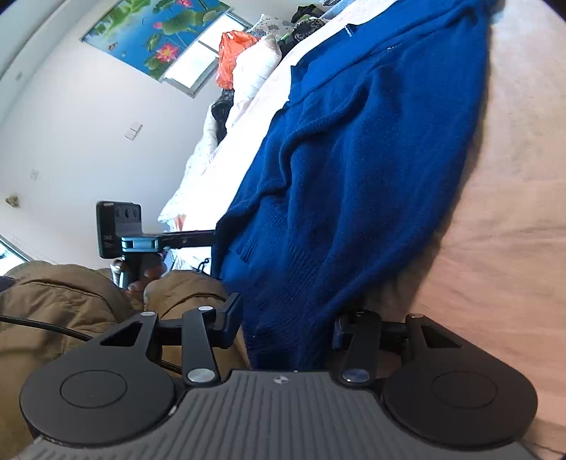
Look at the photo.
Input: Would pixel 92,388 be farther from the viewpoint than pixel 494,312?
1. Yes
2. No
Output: 2
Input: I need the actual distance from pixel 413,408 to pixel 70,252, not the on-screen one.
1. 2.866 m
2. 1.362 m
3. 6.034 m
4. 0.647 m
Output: 1
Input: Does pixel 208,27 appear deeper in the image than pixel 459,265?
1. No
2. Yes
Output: 2
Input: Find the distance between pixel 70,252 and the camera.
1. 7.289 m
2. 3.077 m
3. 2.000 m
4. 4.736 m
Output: 3
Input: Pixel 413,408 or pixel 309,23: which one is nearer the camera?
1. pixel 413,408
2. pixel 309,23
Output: 1
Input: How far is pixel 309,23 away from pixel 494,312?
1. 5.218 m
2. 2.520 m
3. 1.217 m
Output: 3
